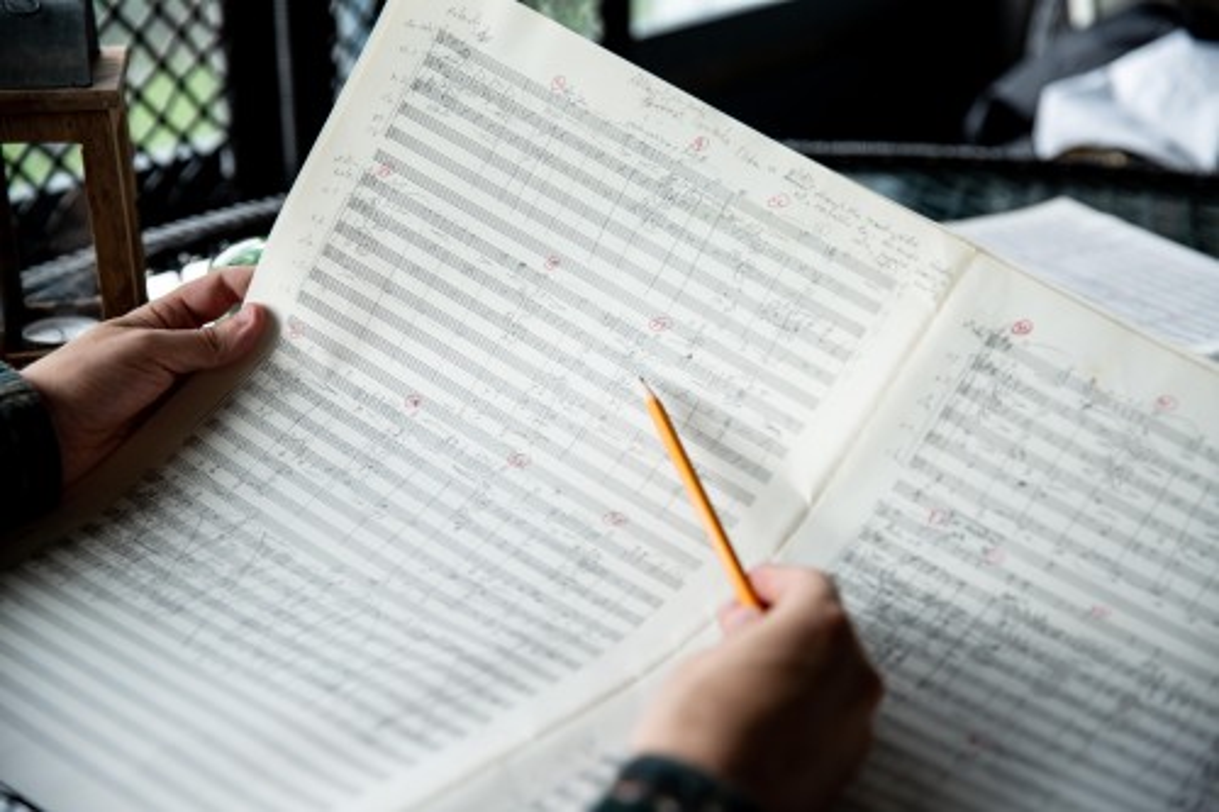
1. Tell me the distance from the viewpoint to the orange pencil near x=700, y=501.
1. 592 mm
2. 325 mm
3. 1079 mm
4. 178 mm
3.
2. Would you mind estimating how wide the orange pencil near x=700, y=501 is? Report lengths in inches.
0.3 in.
